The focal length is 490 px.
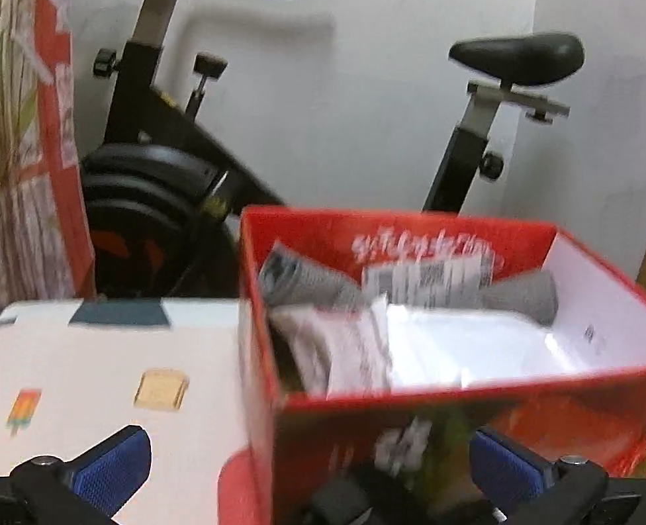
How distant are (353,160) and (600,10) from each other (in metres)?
0.66

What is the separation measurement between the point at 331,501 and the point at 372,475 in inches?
1.24

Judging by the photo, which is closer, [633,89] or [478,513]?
[478,513]

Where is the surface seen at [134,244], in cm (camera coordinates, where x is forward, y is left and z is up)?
(85.0, 34.0, 3.7)

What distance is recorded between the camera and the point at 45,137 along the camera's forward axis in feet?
1.80

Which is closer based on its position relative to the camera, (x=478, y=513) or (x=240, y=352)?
(x=478, y=513)

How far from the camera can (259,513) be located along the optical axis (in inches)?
10.97

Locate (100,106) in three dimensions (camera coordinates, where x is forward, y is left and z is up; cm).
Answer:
(99.3, 49.1, 36.0)

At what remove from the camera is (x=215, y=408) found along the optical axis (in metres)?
0.37

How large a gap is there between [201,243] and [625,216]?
29.73 inches

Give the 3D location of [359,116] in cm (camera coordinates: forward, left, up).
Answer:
(110.0, -8.4, 33.6)

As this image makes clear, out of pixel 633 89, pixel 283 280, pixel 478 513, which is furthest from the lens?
pixel 633 89

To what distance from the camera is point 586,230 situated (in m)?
0.88

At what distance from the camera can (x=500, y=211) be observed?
1246 millimetres

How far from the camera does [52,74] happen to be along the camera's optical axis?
54.6cm

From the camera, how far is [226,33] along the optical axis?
39.08 inches

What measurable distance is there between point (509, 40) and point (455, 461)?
771mm

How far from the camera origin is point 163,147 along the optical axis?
80.2 cm

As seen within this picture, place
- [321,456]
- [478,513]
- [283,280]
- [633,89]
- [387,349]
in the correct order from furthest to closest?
1. [633,89]
2. [283,280]
3. [387,349]
4. [478,513]
5. [321,456]

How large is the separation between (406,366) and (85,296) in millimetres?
571

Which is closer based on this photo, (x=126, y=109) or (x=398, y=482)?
(x=398, y=482)

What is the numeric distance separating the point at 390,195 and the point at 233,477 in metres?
0.95

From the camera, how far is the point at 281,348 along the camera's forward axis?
14.04 inches
